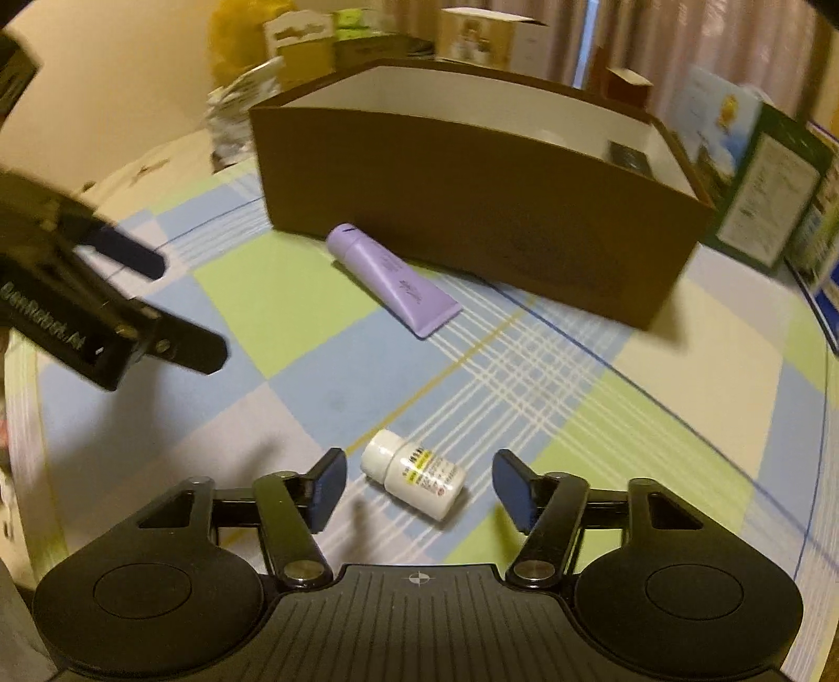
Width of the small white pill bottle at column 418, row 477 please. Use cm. 2.6
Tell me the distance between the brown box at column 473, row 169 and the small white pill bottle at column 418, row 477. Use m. 0.186
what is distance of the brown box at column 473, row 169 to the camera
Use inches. 8.9
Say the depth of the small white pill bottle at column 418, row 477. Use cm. 17.0
